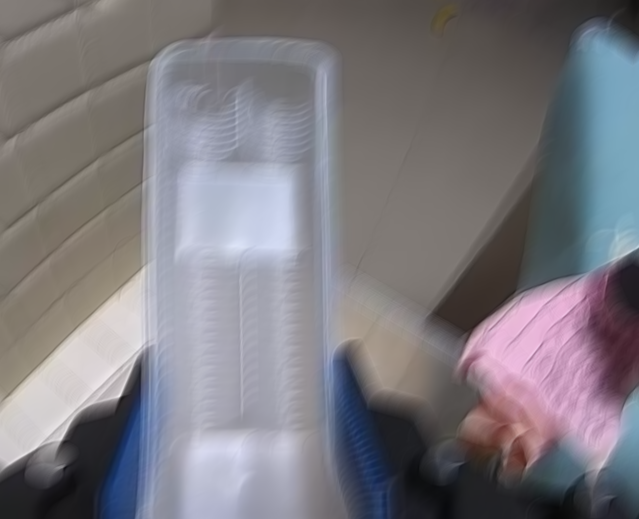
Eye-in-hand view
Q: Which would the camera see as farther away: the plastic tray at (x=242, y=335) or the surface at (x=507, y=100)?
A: the surface at (x=507, y=100)
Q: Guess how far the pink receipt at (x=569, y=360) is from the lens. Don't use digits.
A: one hundred thirty-one millimetres
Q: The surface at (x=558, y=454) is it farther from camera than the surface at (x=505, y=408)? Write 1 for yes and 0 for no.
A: 1
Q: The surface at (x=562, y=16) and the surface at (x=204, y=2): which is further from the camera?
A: the surface at (x=562, y=16)
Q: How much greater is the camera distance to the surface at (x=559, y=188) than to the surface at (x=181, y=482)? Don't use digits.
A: two hundred twenty-six millimetres
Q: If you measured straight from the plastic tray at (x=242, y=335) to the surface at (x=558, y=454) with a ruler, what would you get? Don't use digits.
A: one hundred fifty-one millimetres
